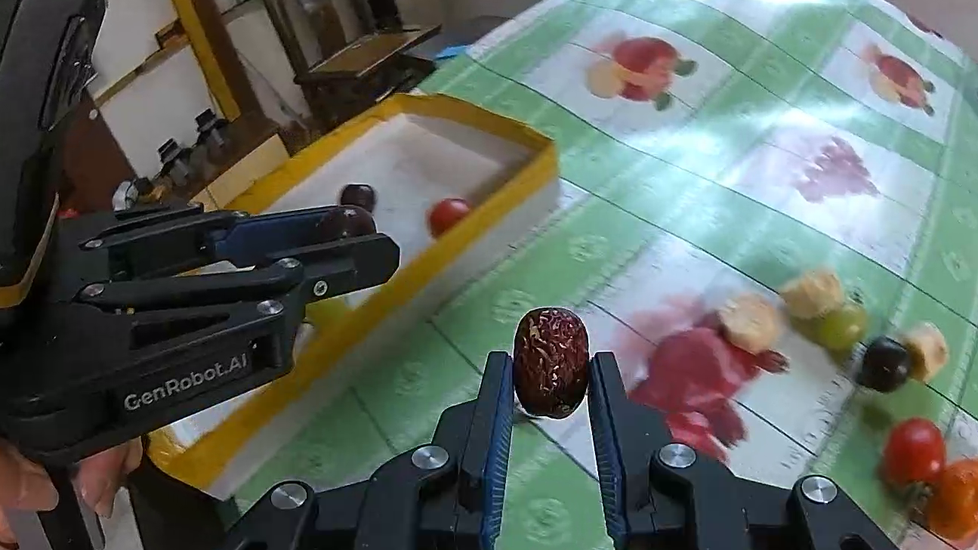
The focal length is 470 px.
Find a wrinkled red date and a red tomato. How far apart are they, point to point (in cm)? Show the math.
Wrinkled red date: pixel (550, 359), depth ≈ 11.4 cm
Red tomato: pixel (914, 450), depth ≈ 13.3 cm
Difference across the image ≈ 16.2 cm
Depth difference = 13.3 - 11.4 = 1.9 cm
Distance = sqrt(difference across the image^2 + depth difference^2) = sqrt(16.2^2 + 1.9^2) = 16.3 cm
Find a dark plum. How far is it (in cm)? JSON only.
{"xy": [883, 365], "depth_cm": 17.0}
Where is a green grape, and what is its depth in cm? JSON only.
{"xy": [840, 327], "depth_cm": 19.0}
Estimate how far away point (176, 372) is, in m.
0.074
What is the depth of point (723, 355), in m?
0.212
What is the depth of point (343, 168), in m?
0.367
